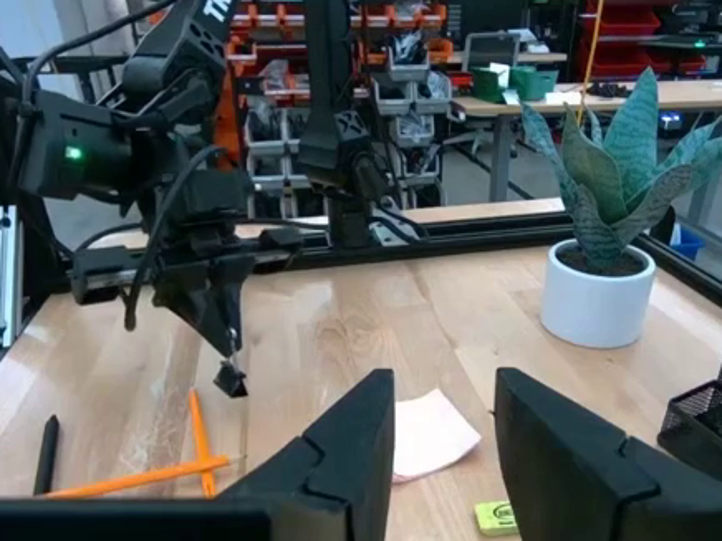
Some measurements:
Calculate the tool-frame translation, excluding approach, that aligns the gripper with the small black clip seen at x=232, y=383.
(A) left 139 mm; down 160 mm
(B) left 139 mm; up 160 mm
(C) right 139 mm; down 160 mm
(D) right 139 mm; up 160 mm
(A)
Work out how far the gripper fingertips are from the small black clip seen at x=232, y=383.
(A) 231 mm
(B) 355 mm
(B)
